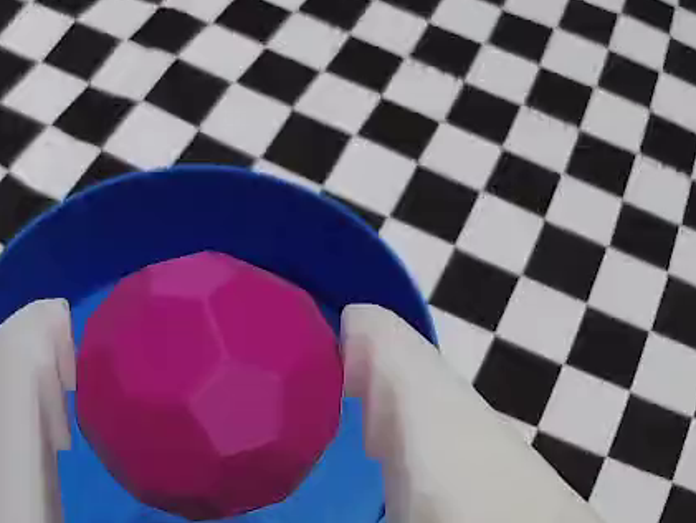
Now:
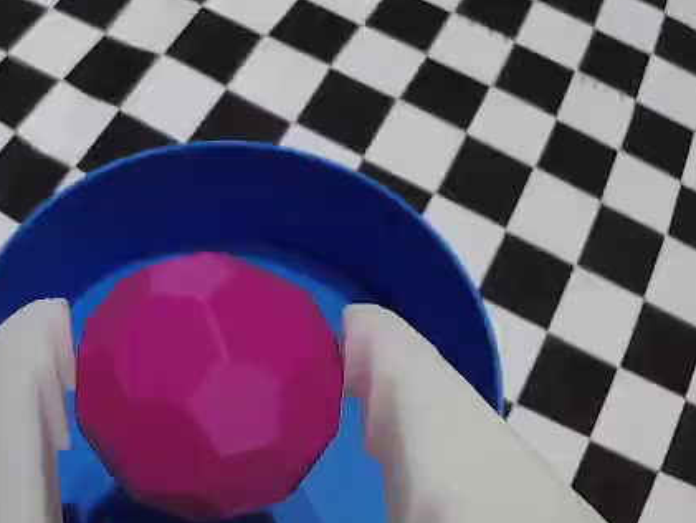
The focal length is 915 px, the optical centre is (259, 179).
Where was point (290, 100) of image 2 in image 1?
[255, 139]
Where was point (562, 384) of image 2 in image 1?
[510, 381]
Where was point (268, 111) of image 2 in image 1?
[236, 149]
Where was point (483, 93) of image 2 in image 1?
[434, 128]
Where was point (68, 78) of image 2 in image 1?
[56, 124]
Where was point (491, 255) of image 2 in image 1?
[441, 269]
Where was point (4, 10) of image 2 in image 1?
out of view
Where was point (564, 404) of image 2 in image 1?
[512, 398]
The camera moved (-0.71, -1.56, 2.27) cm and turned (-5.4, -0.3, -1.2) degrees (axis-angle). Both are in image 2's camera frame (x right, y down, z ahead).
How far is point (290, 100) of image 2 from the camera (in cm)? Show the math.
In image 1: (255, 139)
Lens distortion: small
Corrected for the turn = (255, 139) rotated by (5.4, 0.3, 1.2) degrees = (262, 52)
Shift in y = 52 - 100 = -48 px
Pixels from centre = 52 - 179 = -127 px
Depth = (focal length * move down - pixels from centre * move ahead) / shift = (915 * (-1.56) - (-127) * 2.27) / (-48) = (-1427.4 - (-288.29)) / (-48) = -1139.11 / (-48) = 23.7 cm
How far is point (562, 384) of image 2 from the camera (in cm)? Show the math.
In image 1: (510, 381)
Lens distortion: too large to triangulate
Depth ~ 19.6 cm
